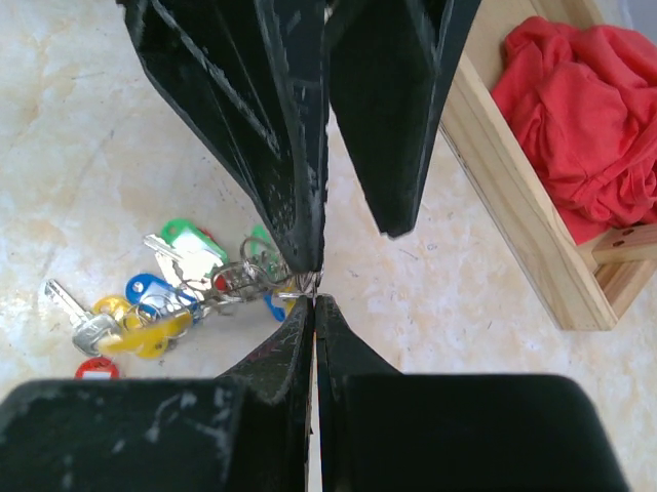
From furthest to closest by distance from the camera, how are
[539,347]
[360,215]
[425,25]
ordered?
[539,347] → [360,215] → [425,25]

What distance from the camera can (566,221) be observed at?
390mm

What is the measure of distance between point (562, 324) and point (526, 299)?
0.04 metres

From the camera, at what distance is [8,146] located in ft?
0.78

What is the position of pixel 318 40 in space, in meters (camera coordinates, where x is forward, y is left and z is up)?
(0.084, 0.002, 0.044)

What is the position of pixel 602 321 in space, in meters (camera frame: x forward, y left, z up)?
(0.353, -0.243, -0.064)

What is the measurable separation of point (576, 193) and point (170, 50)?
365mm

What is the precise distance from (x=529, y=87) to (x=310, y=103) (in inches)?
14.45

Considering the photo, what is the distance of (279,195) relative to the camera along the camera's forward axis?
0.359 feet

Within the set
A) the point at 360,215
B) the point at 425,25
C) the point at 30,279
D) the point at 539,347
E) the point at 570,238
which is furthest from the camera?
the point at 539,347

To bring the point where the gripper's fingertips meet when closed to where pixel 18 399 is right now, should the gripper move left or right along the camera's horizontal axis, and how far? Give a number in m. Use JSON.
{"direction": "left", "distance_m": 0.022}

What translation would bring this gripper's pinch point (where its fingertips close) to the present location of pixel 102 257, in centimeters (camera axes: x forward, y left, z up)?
(9.8, 13.6, 1.5)

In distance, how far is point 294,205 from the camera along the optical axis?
10.5 cm

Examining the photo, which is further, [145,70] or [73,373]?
[73,373]

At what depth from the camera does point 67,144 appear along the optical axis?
0.817ft

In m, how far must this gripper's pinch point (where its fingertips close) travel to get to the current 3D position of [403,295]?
0.19

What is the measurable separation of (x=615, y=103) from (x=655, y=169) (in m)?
0.09

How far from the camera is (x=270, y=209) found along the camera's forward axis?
117mm

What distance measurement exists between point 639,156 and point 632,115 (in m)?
0.04

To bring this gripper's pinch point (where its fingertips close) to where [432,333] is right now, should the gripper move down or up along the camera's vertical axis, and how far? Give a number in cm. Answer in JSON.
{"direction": "down", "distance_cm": 5.1}

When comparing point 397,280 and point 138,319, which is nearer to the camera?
point 138,319

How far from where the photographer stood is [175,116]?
0.28m

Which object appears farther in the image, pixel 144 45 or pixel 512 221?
pixel 512 221

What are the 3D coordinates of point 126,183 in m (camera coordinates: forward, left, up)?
(0.259, 0.131, 0.042)

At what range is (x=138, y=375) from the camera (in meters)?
0.24

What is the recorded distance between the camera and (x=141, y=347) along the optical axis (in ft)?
0.79

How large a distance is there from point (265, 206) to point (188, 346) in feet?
0.57
